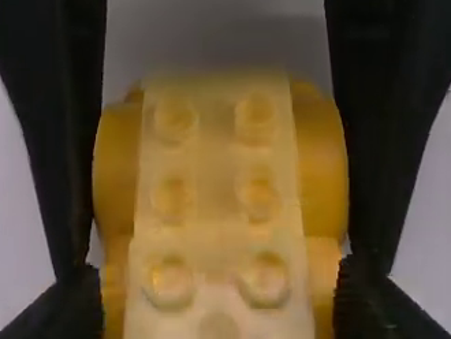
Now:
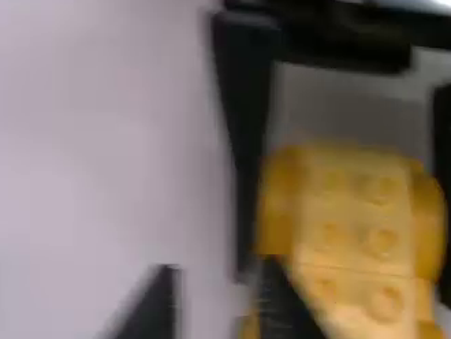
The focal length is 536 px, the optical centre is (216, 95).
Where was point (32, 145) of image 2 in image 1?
out of view
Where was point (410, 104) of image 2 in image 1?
[287, 26]
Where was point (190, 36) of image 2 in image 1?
out of view
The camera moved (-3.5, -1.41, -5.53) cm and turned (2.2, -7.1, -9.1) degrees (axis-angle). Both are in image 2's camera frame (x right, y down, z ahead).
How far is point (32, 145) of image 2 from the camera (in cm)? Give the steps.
Same point in image 1: out of view, so can't triangulate
Depth ≈ 22.6 cm
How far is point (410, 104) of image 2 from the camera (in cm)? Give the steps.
Same point in image 1: (287, 26)
Lens distortion: small
Corrected for the turn = (287, 26) rotated by (-2.2, 7.1, 9.1) degrees = (364, 63)
Shift in x = 364 - 410 = -46 px
Pixels from centre = 364 - 216 = 148 px
Depth = (focal length · move right - pixels from centre · move ahead) / shift = (536 · (-3.5) - 148 · (-5.53)) / (-46) = (-1876 - (-818.44)) / (-46) = -1057.56 / (-46) = 23.0 cm
